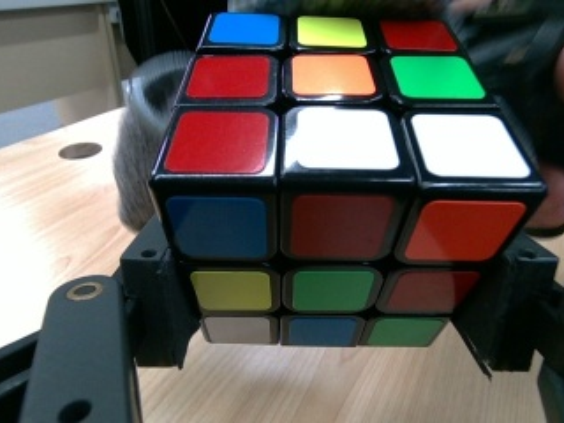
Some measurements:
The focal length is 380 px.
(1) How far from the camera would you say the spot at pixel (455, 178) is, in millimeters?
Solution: 63 mm
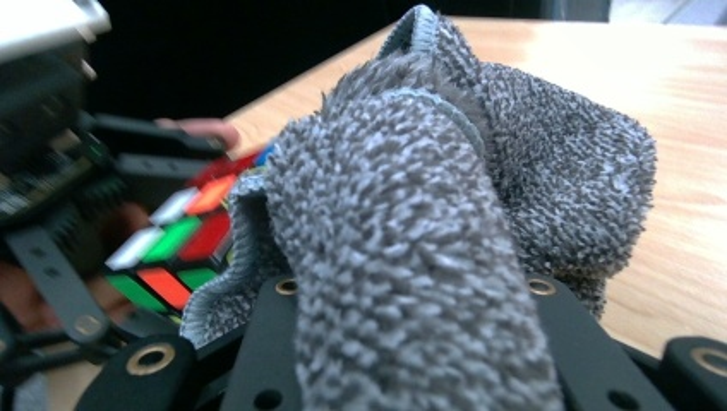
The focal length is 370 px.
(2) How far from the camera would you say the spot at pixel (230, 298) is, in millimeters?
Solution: 97 mm
